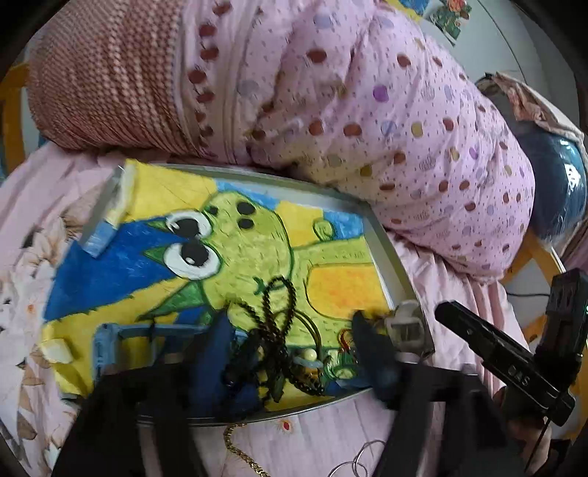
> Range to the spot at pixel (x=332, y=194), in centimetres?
31.2
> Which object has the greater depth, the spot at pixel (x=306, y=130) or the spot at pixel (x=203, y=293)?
spot at pixel (x=306, y=130)
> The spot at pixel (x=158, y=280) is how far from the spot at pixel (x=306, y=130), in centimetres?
21.2
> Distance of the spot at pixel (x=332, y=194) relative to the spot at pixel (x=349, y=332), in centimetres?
19.2
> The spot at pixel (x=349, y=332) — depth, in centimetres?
21.8
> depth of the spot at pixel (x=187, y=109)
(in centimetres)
18.5
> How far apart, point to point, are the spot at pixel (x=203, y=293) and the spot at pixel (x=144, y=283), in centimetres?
5.7
